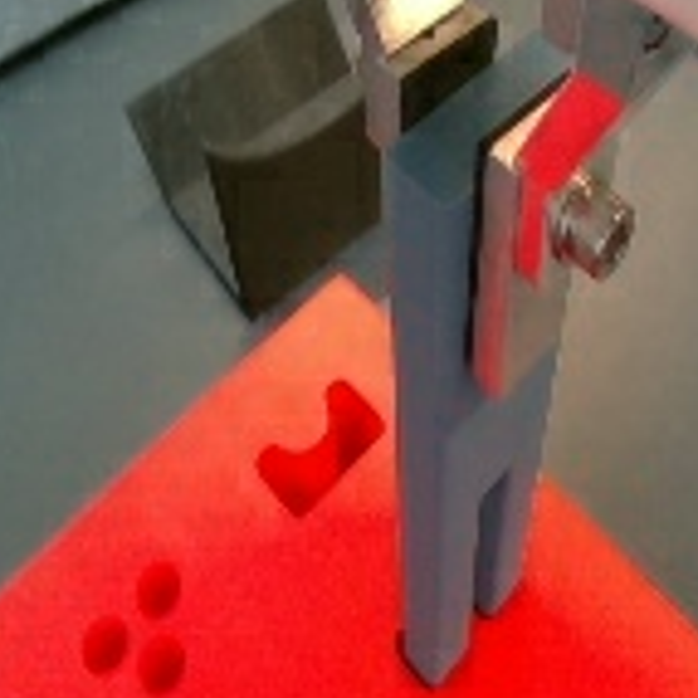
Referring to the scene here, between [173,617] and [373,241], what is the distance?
0.192m

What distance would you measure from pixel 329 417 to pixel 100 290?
0.552ft

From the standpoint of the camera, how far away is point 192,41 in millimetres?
492

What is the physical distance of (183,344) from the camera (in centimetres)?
37.1

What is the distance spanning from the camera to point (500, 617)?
0.756 feet

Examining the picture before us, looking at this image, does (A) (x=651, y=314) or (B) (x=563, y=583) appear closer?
(B) (x=563, y=583)

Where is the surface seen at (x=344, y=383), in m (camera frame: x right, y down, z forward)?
(-0.001, 0.010, 0.284)

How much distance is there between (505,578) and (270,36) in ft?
0.945

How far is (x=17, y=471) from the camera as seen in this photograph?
0.345 m

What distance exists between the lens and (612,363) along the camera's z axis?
337 millimetres

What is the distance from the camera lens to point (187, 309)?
0.381 meters

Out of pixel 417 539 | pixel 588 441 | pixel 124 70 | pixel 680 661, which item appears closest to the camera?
pixel 417 539

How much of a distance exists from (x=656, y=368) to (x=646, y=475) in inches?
1.75

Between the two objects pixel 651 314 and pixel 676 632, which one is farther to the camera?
pixel 651 314

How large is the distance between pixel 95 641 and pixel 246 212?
0.152 metres

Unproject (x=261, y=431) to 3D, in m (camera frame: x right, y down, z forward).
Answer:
(-0.031, 0.023, 0.276)

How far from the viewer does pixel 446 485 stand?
16.2cm

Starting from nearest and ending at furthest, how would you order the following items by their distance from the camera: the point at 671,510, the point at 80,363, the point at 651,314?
the point at 671,510 → the point at 651,314 → the point at 80,363

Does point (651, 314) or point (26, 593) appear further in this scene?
point (651, 314)

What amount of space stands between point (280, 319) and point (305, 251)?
1.06 inches

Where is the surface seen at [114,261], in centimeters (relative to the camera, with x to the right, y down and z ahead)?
(-11.7, -3.2, 40.4)

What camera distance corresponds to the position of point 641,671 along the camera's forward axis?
216mm

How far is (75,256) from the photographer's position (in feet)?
1.341
